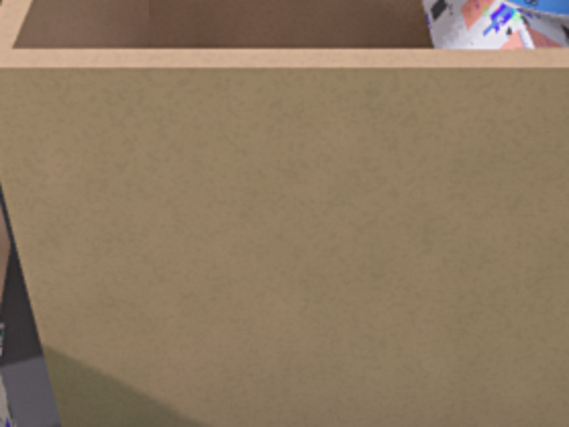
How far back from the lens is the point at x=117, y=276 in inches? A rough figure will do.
Measured from the camera, the point at x=117, y=276 is 13 inches away.
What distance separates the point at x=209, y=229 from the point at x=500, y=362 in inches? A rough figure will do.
Going straight from the point at x=209, y=229 to the point at x=500, y=362 covers 5 inches.
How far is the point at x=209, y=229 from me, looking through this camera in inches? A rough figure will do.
Seen from the camera, the point at x=209, y=229 lies at a depth of 12 inches.
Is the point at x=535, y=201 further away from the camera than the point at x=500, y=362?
Nope.
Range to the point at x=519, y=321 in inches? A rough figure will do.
The image puts the point at x=519, y=321 at a depth of 14 inches.
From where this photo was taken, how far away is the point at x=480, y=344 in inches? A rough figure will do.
Along the camera's viewing axis, the point at x=480, y=344 is 14 inches out.
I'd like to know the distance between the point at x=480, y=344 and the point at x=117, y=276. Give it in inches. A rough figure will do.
Going straight from the point at x=480, y=344 to the point at x=117, y=276 covers 6 inches.
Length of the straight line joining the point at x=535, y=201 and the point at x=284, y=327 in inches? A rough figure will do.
The straight-line distance between the point at x=535, y=201 and the point at x=284, y=327 is 4 inches.
